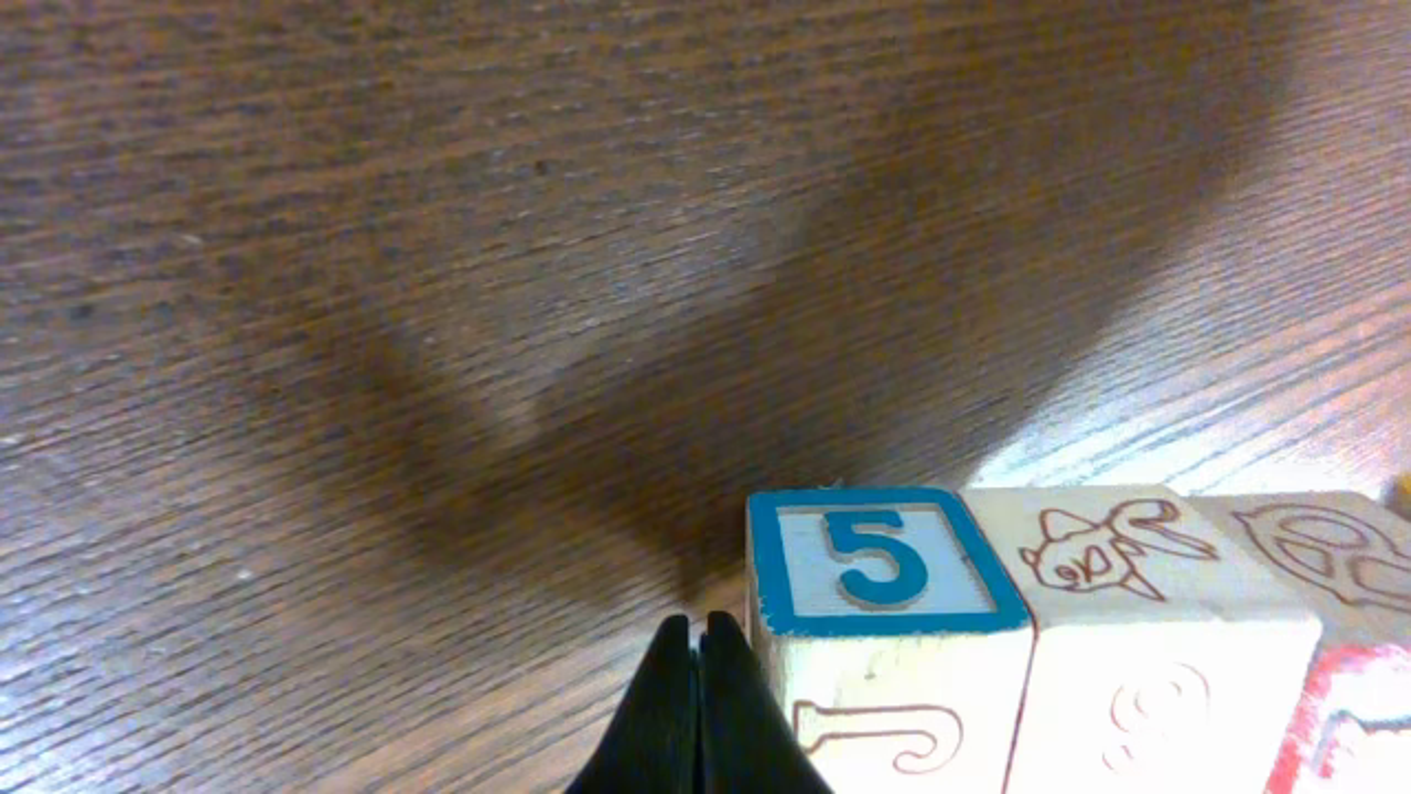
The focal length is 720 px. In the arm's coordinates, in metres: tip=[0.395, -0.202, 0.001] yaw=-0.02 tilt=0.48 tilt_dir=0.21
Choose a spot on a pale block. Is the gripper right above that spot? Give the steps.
Pale block: pixel (889, 618)
Going straight down, the gripper lands at: (669, 609)
Offset right in the image ≈ 0.013 m
Offset up in the image ≈ 0.015 m
Image right, in the arm's axes = (cos(yaw), sin(yaw)) = (cos(-0.02), sin(-0.02)) = (1.000, -0.020)
Image up, in the arm's axes = (-sin(yaw), cos(yaw)) = (0.020, 1.000)
Move = offset right × image right + offset up × image up = 0.013 × (1.000, -0.020) + 0.015 × (0.020, 1.000) = (0.013, 0.015) m
Target = tip + move = (0.395, -0.202) + (0.013, 0.015) = (0.408, -0.187) m
Length of the move = √(0.013² + 0.015²) = 0.01985 m
Lined up (within 0.02 m)? 0.01985 < 0.02, so yes
